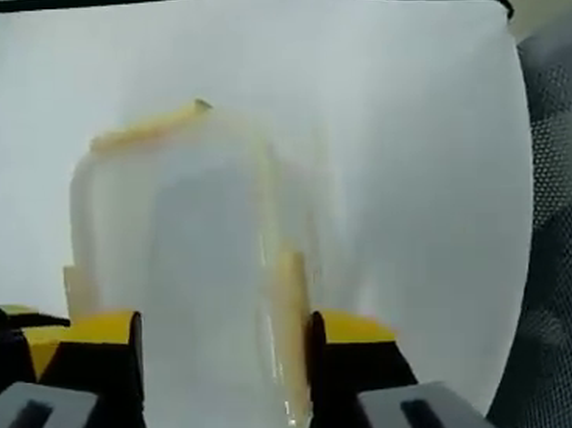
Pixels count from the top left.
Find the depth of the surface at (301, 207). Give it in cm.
approximately 17.8 cm
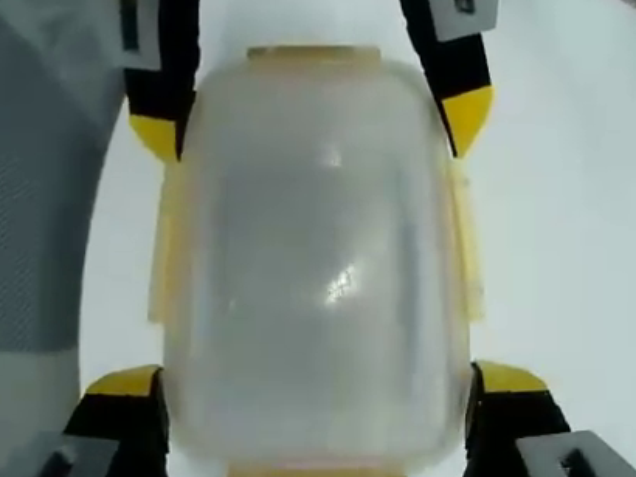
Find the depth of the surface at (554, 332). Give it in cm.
approximately 17.1 cm
